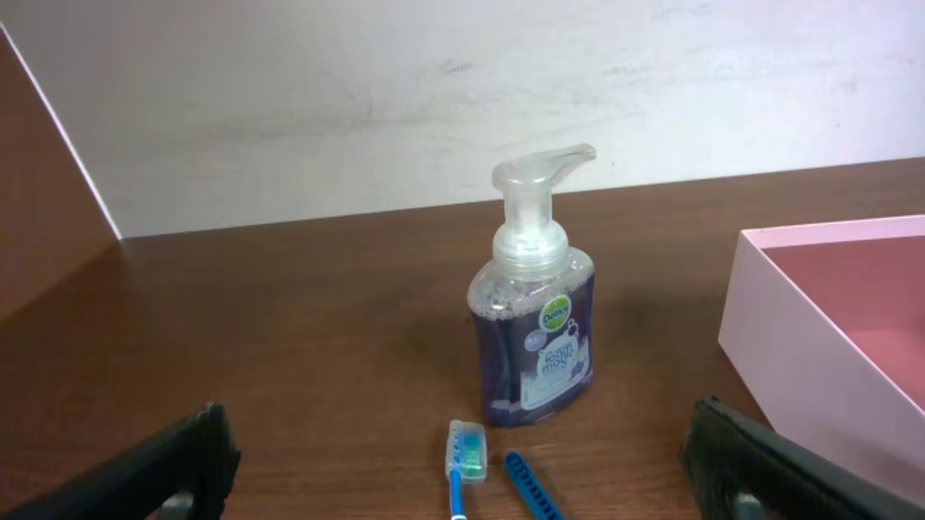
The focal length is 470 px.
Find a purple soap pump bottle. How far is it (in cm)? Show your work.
Pixel: (531, 288)
Edge pixels: (472, 284), (592, 285)
Size in the image = sqrt((592 - 472)^2 + (285 - 284)^2) = 120 px
True size ≈ 6.9 cm
Depth = focal length * true size / size in the image = 470 * 6.9 / 120 = 27.0 cm
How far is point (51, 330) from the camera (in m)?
0.489
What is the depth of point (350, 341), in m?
0.405
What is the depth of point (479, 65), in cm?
54.9
